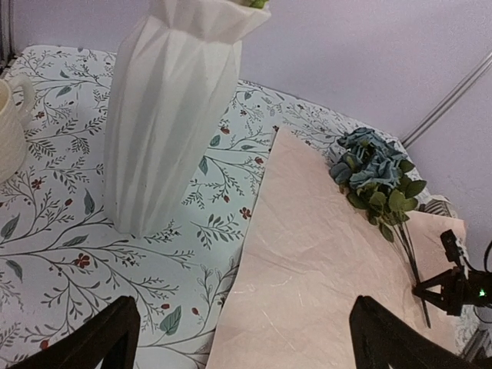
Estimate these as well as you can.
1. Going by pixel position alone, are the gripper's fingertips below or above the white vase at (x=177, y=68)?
The gripper's fingertips appear below the white vase at (x=177, y=68) in the photo.
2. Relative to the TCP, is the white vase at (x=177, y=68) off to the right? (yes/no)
No
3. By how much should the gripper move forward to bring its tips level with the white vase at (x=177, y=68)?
Something like 2.7in.
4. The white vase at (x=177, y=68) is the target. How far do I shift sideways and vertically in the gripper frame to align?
You'd move 1.3in to the left and 3.4in up.
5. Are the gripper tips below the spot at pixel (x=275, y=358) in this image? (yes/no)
No.
